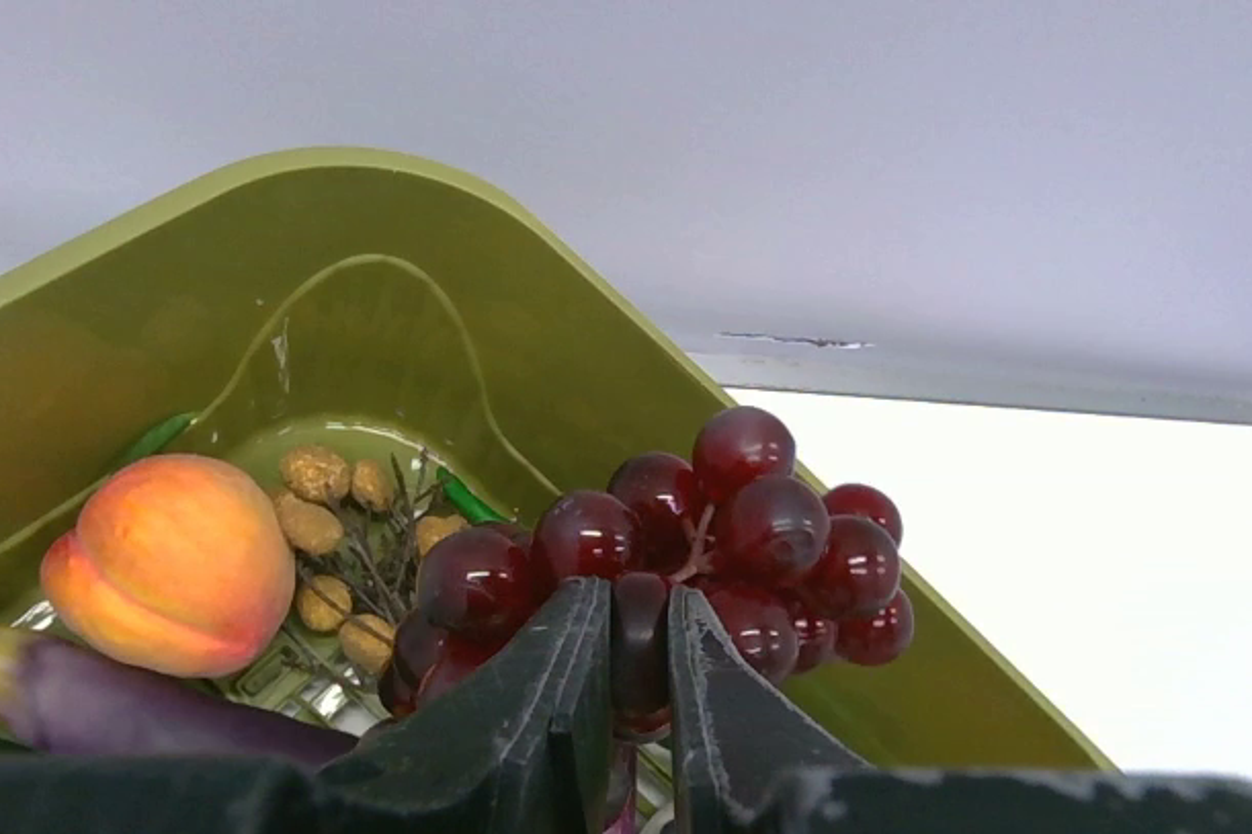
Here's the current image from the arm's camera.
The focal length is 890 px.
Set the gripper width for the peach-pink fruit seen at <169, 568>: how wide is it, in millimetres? 70 millimetres or so.
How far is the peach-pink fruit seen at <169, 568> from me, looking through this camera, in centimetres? That's 27.7 centimetres.
